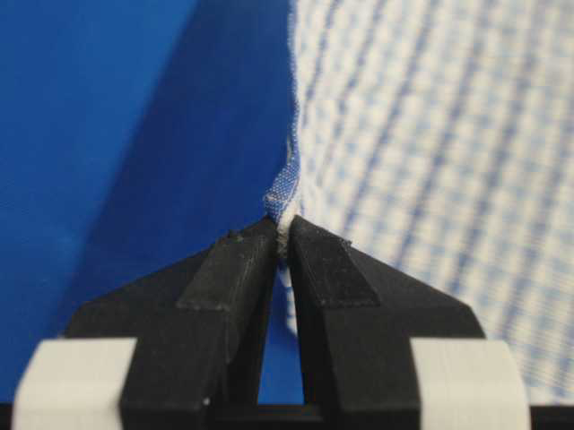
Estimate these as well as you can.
Operator: Estimate the distance between the camera and the spot at (225, 147). I need it in millimeters.
Robot: 248
Operator: Work out how much farther the spot at (375, 298) lies from the camera than the spot at (169, 376) does. I need it in millimeters.
Robot: 22
Operator: Depth reading at the spot at (275, 304)? I need it in millimeters.
Robot: 231
Operator: The spot at (225, 147) is how far from the spot at (275, 304)? I need it in millimeters.
Robot: 71
Operator: distance camera the spot at (189, 343)
I need it in millimeters.
Robot: 84
